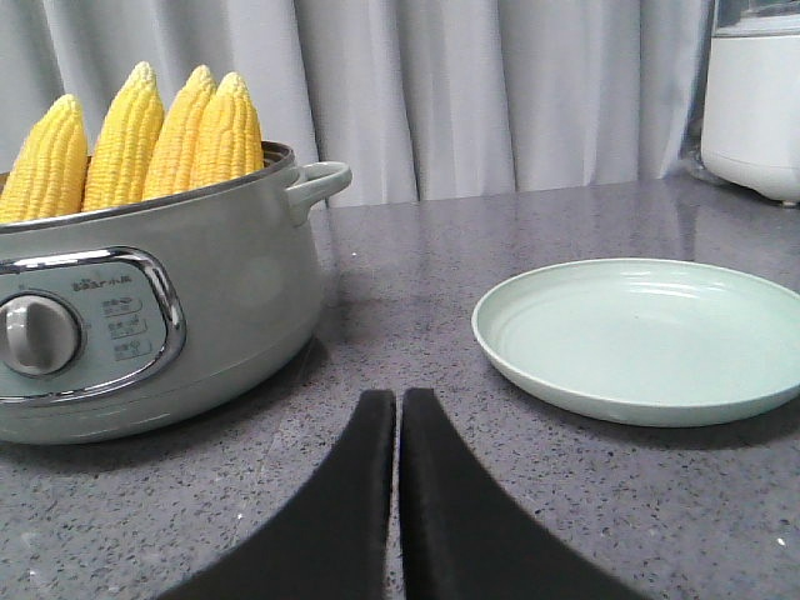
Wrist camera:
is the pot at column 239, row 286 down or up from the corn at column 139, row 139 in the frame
Down.

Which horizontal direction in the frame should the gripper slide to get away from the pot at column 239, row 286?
Right.

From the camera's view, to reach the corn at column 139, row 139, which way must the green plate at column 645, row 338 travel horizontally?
Left.

